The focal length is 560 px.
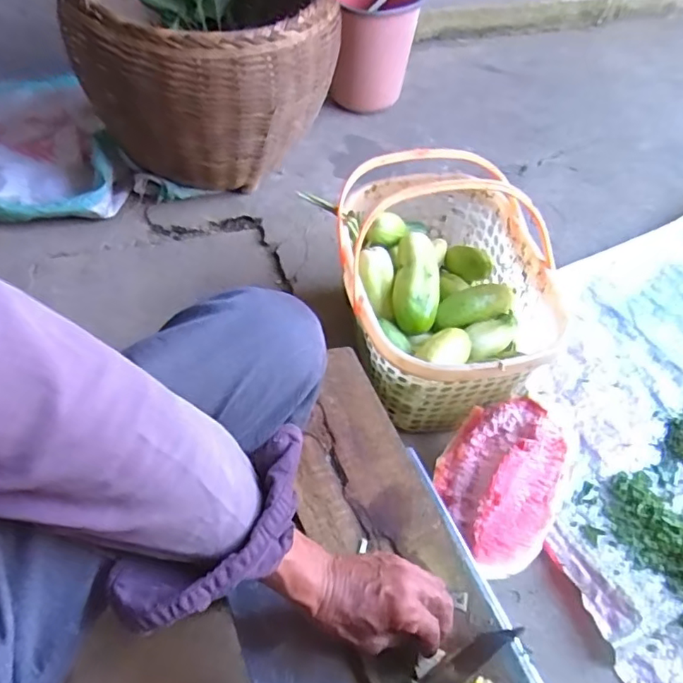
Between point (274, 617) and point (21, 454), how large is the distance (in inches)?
15.04

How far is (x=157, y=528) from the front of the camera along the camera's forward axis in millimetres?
344

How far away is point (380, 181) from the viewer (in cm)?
92.6

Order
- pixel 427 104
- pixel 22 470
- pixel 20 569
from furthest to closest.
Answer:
1. pixel 427 104
2. pixel 20 569
3. pixel 22 470

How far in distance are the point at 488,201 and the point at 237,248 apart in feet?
1.667

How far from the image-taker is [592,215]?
51.10 inches

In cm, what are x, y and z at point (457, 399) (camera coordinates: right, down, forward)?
(17.0, 8.4, 82.8)

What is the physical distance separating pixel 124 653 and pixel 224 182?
86.3 cm

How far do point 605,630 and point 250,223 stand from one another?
949 millimetres

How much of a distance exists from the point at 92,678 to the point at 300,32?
3.331 feet

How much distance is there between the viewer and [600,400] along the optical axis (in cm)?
98.3

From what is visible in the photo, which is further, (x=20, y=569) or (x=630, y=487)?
(x=630, y=487)

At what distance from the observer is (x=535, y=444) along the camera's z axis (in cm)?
79.8

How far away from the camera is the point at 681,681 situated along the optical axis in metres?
0.741

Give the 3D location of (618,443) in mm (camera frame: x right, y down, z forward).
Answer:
(459, 169, 935)

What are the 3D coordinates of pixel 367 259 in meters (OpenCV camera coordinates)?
(0.042, -0.131, 0.897)

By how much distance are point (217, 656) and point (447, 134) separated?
1292mm

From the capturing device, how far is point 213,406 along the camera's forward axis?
40.6cm

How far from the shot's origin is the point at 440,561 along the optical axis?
1.926ft

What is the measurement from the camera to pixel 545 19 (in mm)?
1919

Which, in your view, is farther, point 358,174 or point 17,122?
point 17,122

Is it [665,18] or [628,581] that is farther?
[665,18]

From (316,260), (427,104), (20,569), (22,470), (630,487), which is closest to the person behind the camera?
(22,470)
